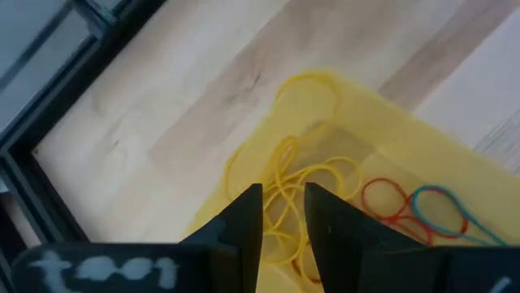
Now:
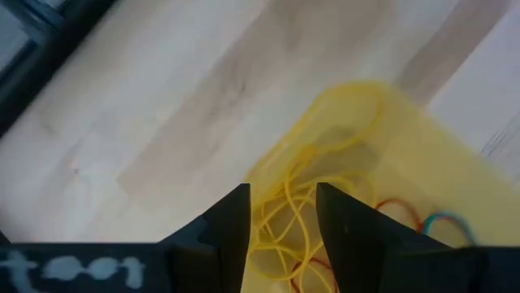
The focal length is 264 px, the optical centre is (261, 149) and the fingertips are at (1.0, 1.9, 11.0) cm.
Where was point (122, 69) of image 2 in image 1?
[160, 60]
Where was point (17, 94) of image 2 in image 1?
[78, 78]
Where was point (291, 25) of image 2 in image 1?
[306, 23]
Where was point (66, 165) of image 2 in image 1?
[108, 138]
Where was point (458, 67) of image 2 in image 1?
[458, 65]
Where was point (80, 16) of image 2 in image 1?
[130, 16]
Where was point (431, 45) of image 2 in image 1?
[431, 42]
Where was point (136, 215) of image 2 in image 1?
[160, 183]
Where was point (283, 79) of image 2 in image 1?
[294, 69]
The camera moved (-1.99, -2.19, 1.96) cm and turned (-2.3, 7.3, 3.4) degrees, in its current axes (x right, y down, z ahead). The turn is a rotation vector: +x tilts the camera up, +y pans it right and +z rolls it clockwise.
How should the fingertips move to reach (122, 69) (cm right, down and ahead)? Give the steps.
In image 1: (160, 60)
Lens distortion: small
Corrected for the turn = (160, 60) rotated by (2.3, -7.3, -3.4) degrees = (111, 50)
Disparity in y = 50 - 69 = -19 px
Pixels from centre = 50 - 149 = -99 px
Depth = (focal length * move down - pixels from centre * move ahead) / disparity = (264 * (-2.19) - (-99) * 1.96) / (-19) = (-578.16 - (-194.04)) / (-19) = -384.12 / (-19) = 20.2 cm
Right of the camera ≈ -10.8 cm
Down from the camera ≈ -6.1 cm
Offset = (right, down, depth) - fingertips = (-10.8, -6.1, 20.2) - (1.0, 1.9, 11.0) = (-11.8, -8.0, 9.2) cm
Between the fingers? no
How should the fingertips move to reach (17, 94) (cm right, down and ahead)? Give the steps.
In image 1: (78, 78)
Lens distortion: small
Corrected for the turn = (78, 78) rotated by (2.3, -7.3, -3.4) degrees = (15, 72)
Disparity in y = 72 - 94 = -22 px
Pixels from centre = 72 - 149 = -77 px
Depth = (focal length * move down - pixels from centre * move ahead) / disparity = (264 * (-2.19) - (-77) * 1.96) / (-22) = (-578.16 - (-150.92)) / (-22) = -427.24 / (-22) = 19.4 cm
Right of the camera ≈ -18.2 cm
Down from the camera ≈ -4.1 cm
Offset = (right, down, depth) - fingertips = (-18.2, -4.1, 19.4) - (1.0, 1.9, 11.0) = (-19.2, -6.0, 8.4) cm
Between the fingers? no
